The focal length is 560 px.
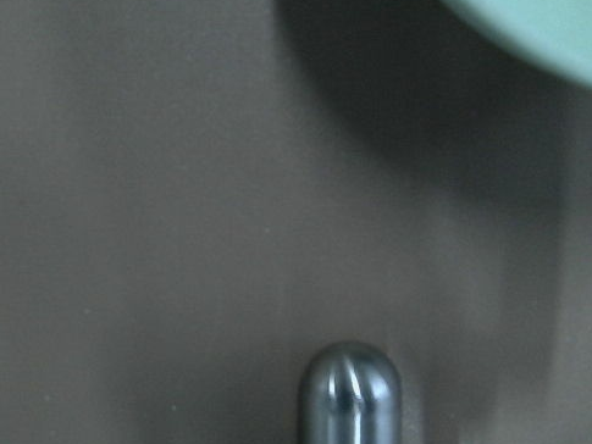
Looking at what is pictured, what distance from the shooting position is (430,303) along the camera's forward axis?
151 mm

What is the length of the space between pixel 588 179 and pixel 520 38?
0.06m

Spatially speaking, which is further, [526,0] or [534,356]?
[534,356]

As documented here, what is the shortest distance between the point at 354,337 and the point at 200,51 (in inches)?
3.30

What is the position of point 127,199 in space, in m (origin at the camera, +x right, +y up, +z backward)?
(-0.044, 0.006, -0.145)

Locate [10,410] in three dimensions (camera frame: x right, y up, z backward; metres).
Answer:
(-0.082, -0.055, -0.157)

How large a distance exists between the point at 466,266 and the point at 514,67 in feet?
0.16

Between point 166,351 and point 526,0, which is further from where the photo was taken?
point 166,351

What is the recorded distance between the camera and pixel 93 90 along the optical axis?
0.460ft

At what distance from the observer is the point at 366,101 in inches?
5.55

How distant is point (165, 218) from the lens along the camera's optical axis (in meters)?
0.15

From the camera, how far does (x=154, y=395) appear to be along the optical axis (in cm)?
15.5

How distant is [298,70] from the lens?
139 millimetres

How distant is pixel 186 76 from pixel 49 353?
8.5 centimetres

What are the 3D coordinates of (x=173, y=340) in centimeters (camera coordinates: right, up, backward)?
(-3.4, -3.3, -15.2)

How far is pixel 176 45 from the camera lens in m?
0.14

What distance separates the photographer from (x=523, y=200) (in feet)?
0.48

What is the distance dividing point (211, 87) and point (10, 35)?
0.169ft

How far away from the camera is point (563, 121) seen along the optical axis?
14.2 cm

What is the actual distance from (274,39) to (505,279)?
0.279ft
